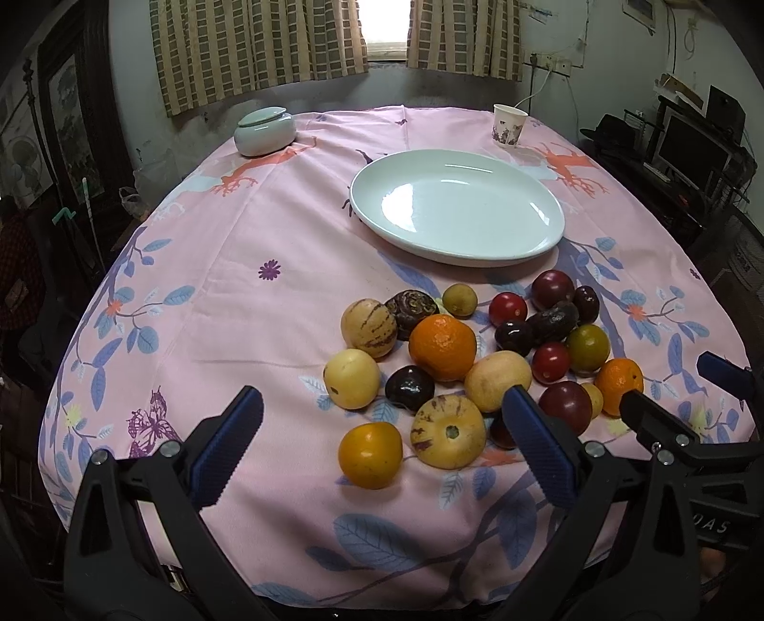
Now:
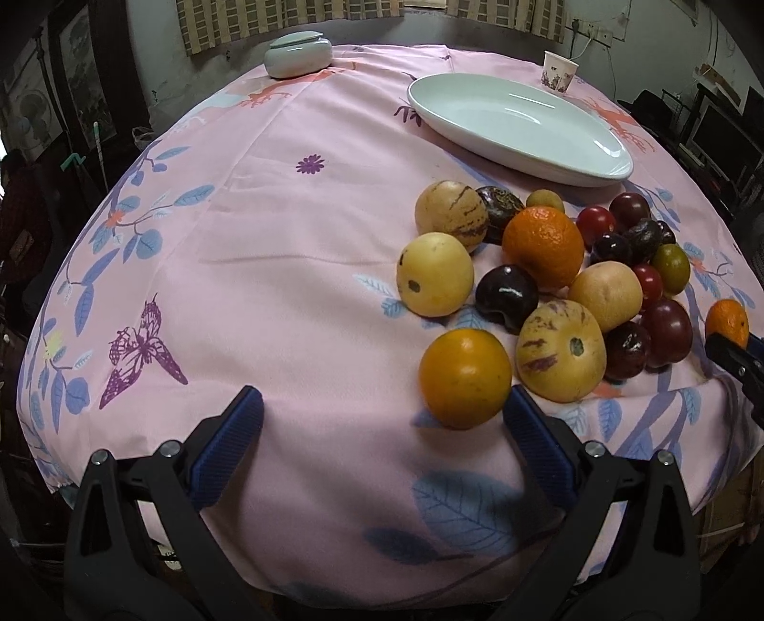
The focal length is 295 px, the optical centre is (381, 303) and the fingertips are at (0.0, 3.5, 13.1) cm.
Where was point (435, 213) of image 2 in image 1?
[351, 331]
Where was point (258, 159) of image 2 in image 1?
[228, 262]
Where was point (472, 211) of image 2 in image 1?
[379, 328]
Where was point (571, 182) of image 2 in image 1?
[495, 265]
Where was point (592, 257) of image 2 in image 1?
[495, 344]
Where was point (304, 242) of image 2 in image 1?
[265, 350]
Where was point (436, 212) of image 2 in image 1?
[352, 331]
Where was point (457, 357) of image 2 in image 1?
[359, 445]
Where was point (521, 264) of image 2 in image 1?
[420, 365]
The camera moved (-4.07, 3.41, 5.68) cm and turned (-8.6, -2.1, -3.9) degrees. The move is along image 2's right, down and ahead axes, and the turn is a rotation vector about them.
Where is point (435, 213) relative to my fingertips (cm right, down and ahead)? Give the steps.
Same point in image 1: (351, 331)
Lens distortion: small
Without the rotation = (351, 331) rotated by (8.6, 2.1, 3.9) degrees = (362, 285)
Parallax in x = 362 − 435 = -73 px
Pixels from centre = 362 − 381 = -19 px
Depth = (focal length × move right − pixels from centre × move ahead) ÷ parallax = (295 × (-4.07) − (-19) × 5.68) ÷ (-73) = (-1200.65 − (-107.92)) ÷ (-73) = -1092.73 ÷ (-73) = 15.0 cm
Right of the camera ≈ 2.8 cm
Down from the camera ≈ -4.8 cm
Offset = (right, down, depth) − fingertips = (2.8, -4.8, 15.0) − (0.0, 3.5, 13.1) = (2.8, -8.3, 1.9) cm
Would closing now pinch that exact spot? no
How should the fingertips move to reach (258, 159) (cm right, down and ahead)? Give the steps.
Same point in image 1: (228, 262)
Lens distortion: too large to triangulate
Estimated depth ≈ 23.5 cm
Right of the camera ≈ -11.6 cm
Down from the camera ≈ -13.5 cm
Offset = (right, down, depth) − fingertips = (-11.6, -13.5, 23.5) − (0.0, 3.5, 13.1) = (-11.6, -17.0, 10.4) cm
Would closing now pinch that exact spot? no
